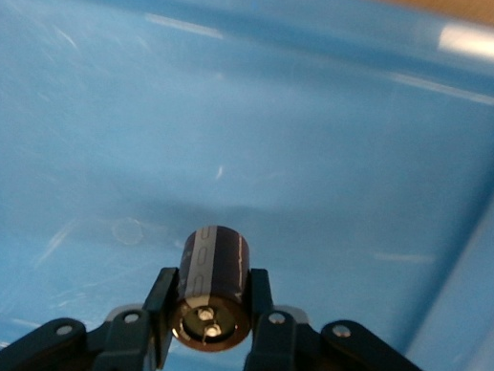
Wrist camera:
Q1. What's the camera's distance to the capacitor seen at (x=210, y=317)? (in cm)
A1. About 13.1 centimetres.

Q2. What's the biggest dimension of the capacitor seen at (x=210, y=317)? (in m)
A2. Somewhere around 0.050 metres.

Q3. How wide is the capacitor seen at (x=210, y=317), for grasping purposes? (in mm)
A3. roughly 25 millimetres

